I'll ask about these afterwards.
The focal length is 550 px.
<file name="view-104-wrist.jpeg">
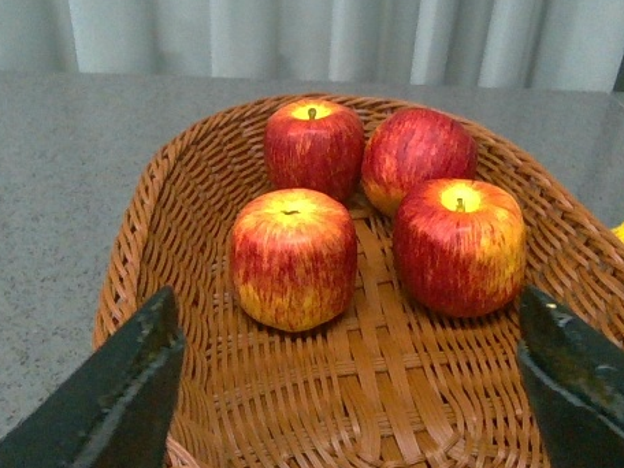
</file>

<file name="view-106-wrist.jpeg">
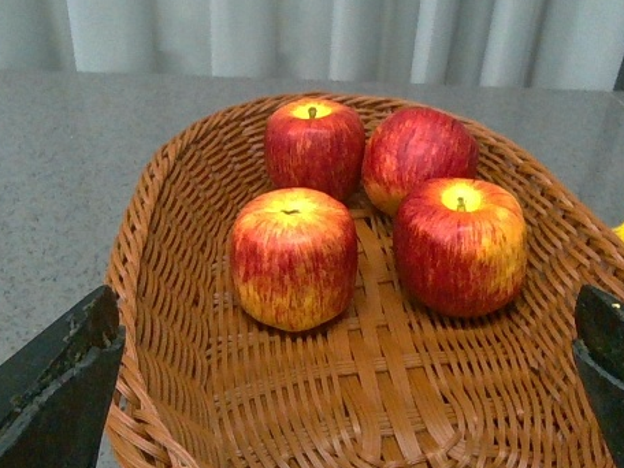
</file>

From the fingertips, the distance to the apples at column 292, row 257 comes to 14.9 centimeters.
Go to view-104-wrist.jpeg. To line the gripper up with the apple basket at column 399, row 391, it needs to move 4.2 centimeters right.
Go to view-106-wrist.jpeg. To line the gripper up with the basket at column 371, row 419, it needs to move 2.8 centimeters right.
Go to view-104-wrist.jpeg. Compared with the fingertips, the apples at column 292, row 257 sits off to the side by 0.7 centimeters left.
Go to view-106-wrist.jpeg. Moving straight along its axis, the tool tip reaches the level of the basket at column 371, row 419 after 7.7 centimeters.
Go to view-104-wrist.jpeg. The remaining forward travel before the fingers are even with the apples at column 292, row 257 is 12.1 centimeters.
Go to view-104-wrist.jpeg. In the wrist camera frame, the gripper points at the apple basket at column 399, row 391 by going down.
